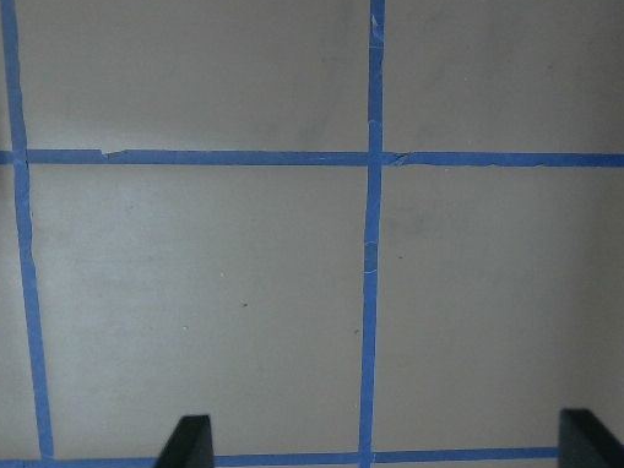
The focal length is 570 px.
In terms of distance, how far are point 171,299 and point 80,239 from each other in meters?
0.079

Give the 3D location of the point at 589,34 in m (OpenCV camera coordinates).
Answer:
(0.201, -0.145, 0.402)

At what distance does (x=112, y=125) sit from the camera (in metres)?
0.412

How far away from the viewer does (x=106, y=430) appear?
1.532 ft

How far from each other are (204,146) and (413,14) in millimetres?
177

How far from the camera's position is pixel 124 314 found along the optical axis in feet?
1.459

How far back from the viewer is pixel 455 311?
44.9 centimetres

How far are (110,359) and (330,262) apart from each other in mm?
186

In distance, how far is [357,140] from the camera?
0.418 meters

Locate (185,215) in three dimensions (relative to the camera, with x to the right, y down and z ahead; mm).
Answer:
(-93, -14, 428)

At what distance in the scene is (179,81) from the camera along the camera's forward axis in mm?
406

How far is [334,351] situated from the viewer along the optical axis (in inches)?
17.94

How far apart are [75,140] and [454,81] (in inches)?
10.86

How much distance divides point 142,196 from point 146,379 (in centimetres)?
14.5

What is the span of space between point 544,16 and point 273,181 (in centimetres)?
23.0

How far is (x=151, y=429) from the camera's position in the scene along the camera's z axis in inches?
18.41

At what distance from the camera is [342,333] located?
1.483 ft

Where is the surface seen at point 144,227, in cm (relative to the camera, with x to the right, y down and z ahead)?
(-12.4, -0.5, 42.9)
